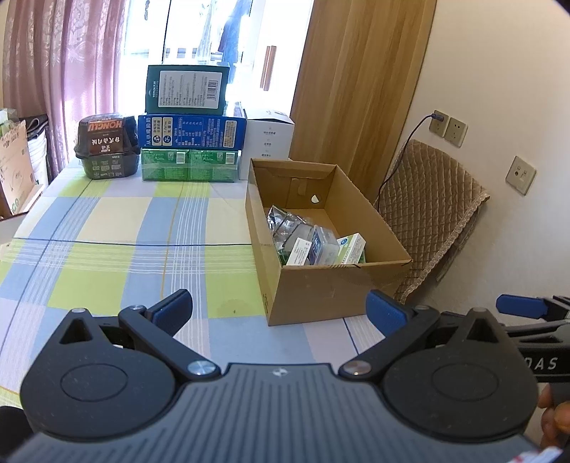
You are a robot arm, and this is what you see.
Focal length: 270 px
Question: how far away is the surface at 70,200 from the camera in this shot
I need it in cm. A rough figure will do.
Answer: 52

Question: nearer the camera? the surface at 426,312 or the surface at 387,229
Answer: surface at 426,312

Question: Find the depth of the surface at 223,121. I need it in cm. A rough figure will do.
Answer: 60

Question: Roughly how far is the surface at 223,121 from the surface at 426,312 in the actual scene (cm)? A rough figure will do.
Answer: 63

Question: So which is further, the surface at 211,102 or the surface at 70,105?
Answer: surface at 70,105

Question: What's the range from the camera to the surface at 337,220 (cm)? A rough figure will do.
Answer: 61

